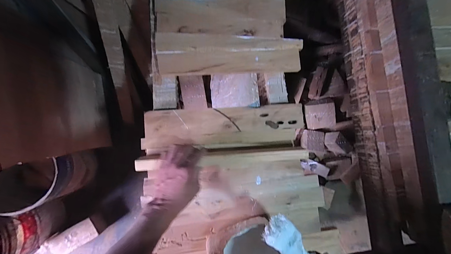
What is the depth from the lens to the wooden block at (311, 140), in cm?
121.2
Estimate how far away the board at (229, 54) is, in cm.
53.9
